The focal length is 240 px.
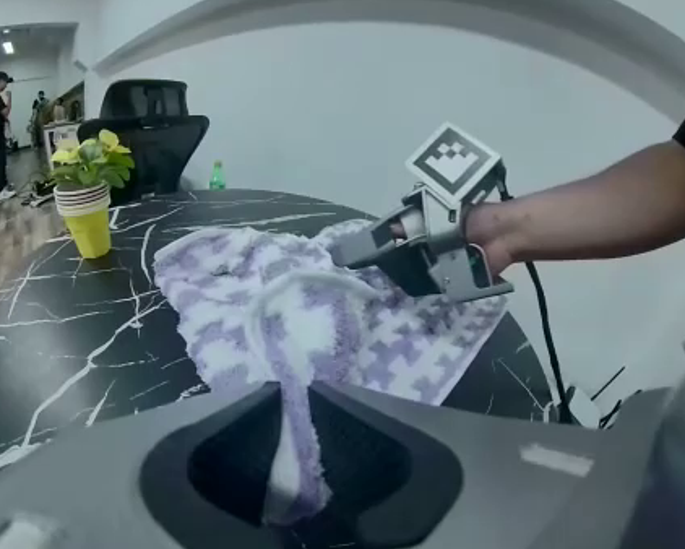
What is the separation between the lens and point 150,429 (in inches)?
2.10

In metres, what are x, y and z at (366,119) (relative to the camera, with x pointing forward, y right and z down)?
(0.790, 0.102, -0.543)

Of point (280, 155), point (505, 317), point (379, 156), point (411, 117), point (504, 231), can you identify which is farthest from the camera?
point (280, 155)

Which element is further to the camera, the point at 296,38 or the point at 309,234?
the point at 296,38

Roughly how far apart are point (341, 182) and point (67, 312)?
0.918m

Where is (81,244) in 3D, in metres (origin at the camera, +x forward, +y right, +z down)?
(0.215, -0.346, -0.038)

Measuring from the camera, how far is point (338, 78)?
759mm

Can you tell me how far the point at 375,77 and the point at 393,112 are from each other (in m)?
0.144

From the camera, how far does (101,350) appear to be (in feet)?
0.509

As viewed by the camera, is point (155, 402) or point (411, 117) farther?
point (411, 117)

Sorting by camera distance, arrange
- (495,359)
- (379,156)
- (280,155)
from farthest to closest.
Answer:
(280,155) > (379,156) > (495,359)

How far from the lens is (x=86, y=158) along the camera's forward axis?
7.16 inches

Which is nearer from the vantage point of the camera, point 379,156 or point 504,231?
point 504,231

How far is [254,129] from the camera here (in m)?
1.004

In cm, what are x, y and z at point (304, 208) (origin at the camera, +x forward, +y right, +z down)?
(57.4, -8.9, -15.9)

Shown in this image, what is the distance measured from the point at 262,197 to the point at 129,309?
0.442 metres

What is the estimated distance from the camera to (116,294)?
8.20 inches

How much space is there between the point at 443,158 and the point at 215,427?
25.2 cm

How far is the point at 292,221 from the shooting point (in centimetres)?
49.3

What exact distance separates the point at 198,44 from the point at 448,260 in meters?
1.712

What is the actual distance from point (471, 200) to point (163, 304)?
32.9cm

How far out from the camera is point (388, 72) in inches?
26.99

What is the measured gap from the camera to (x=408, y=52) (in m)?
0.633
